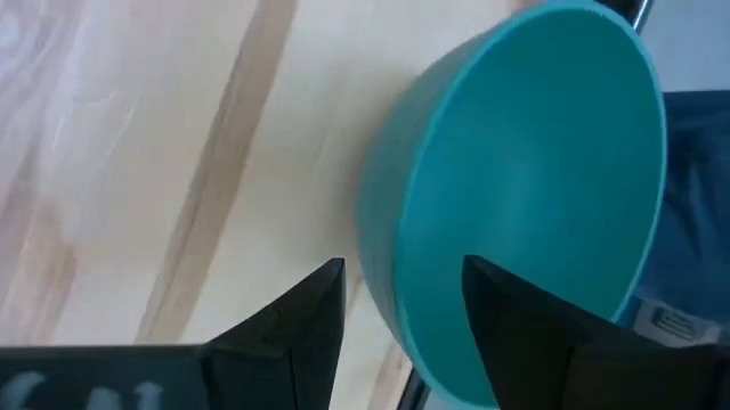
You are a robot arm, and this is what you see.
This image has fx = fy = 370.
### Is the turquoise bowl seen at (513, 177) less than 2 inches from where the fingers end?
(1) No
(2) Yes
(1)

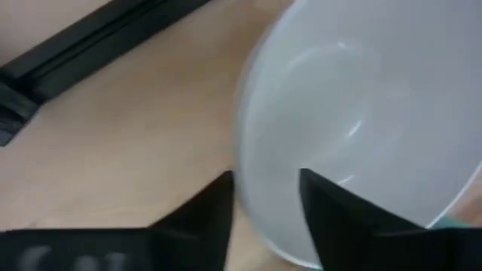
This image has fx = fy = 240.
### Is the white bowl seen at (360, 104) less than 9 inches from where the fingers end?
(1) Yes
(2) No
(1)

